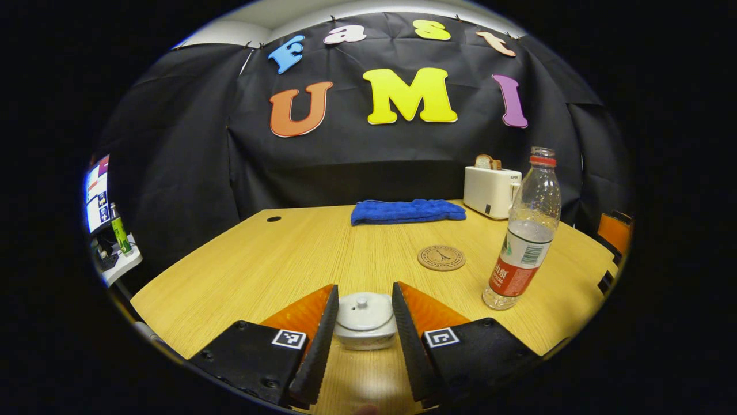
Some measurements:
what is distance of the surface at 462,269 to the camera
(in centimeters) 26.5 centimeters
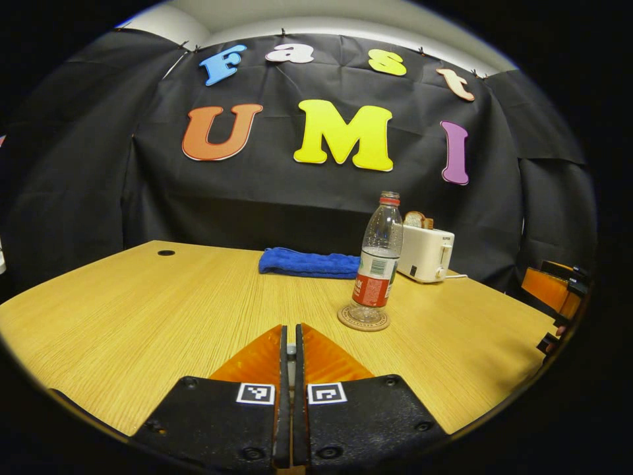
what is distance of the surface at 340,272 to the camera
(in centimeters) 52.2 centimeters
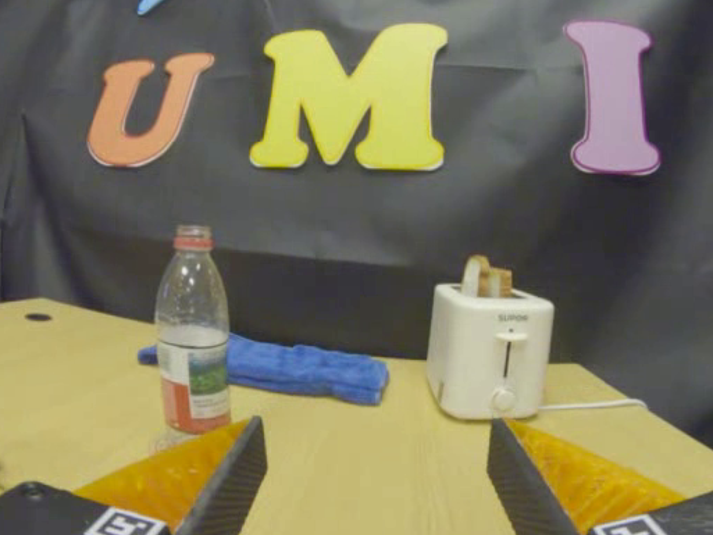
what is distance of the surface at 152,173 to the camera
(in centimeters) 86.3 centimeters
